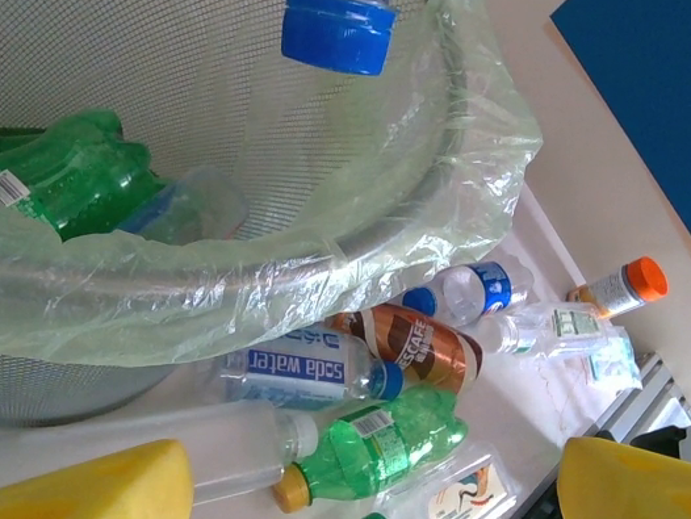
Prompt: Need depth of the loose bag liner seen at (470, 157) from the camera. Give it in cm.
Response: 17.7 centimetres.

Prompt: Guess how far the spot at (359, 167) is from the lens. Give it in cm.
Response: 23.1 centimetres.

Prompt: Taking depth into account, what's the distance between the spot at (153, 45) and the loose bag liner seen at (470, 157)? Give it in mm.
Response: 246 millimetres.

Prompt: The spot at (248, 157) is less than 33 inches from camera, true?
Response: Yes.

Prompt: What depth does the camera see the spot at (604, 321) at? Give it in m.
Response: 0.688 metres.

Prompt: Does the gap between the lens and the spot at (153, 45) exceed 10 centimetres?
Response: Yes.

